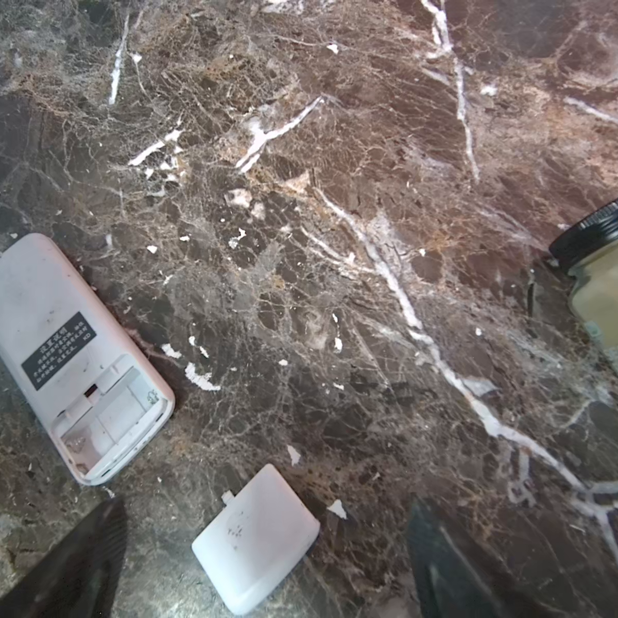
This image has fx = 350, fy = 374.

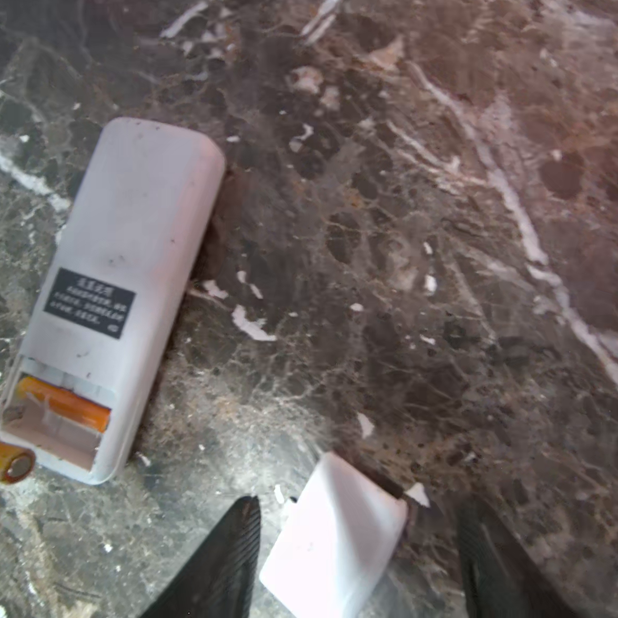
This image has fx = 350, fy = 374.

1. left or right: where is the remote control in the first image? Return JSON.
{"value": "left"}
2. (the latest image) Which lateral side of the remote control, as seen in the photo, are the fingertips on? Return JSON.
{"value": "right"}
